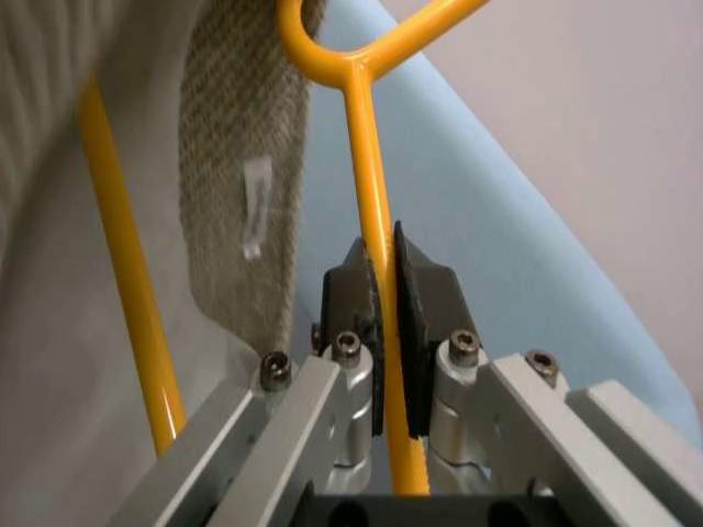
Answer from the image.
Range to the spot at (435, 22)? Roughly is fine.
15 cm.
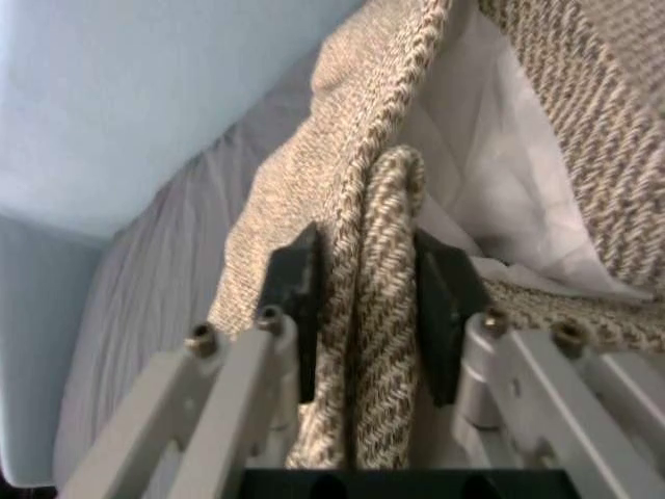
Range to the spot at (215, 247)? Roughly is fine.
50 cm.
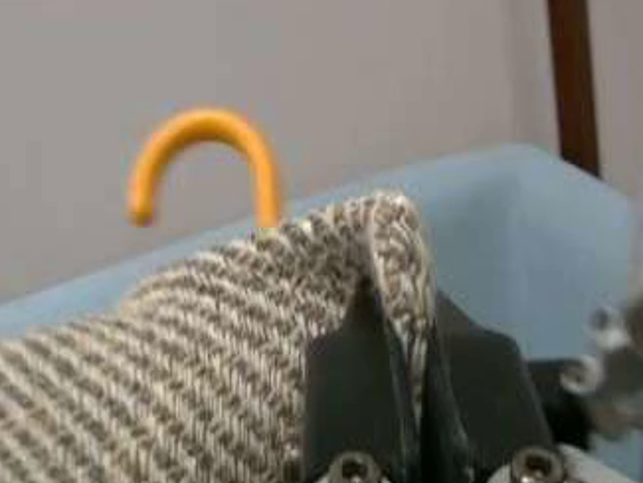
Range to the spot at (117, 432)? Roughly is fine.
15 cm.
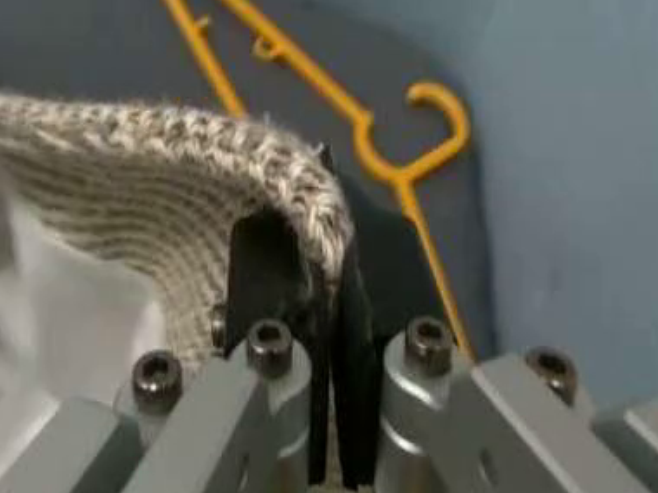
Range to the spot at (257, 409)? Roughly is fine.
8 cm.
